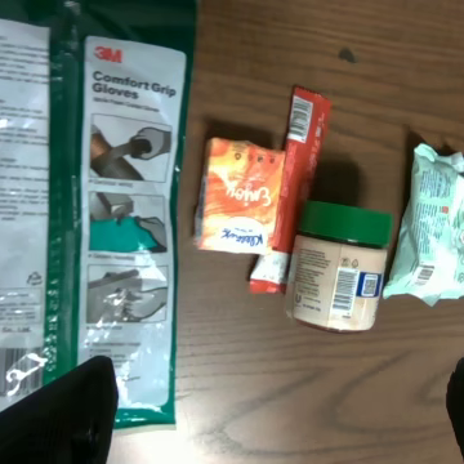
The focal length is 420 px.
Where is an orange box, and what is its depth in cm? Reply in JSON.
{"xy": [245, 166], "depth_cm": 28.1}
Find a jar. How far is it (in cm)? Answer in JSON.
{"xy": [343, 237], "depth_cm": 27.3}
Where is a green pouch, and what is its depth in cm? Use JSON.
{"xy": [71, 68], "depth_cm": 25.0}
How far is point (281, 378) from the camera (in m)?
0.339
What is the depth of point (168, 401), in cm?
29.7
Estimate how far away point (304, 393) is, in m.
0.348
